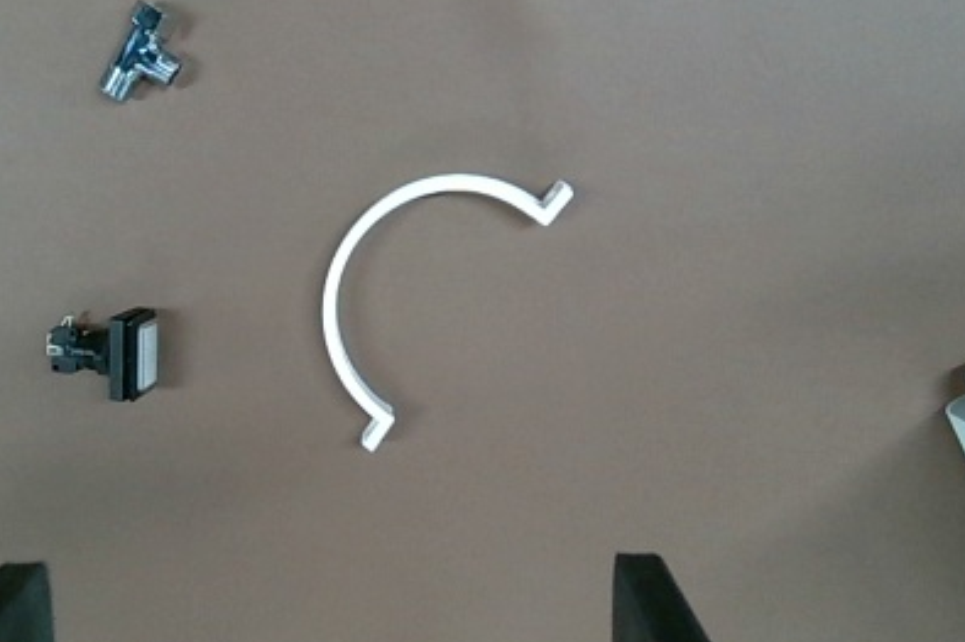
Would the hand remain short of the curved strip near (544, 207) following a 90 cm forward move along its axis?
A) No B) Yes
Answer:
A)
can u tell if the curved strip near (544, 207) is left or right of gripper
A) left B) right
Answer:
B)
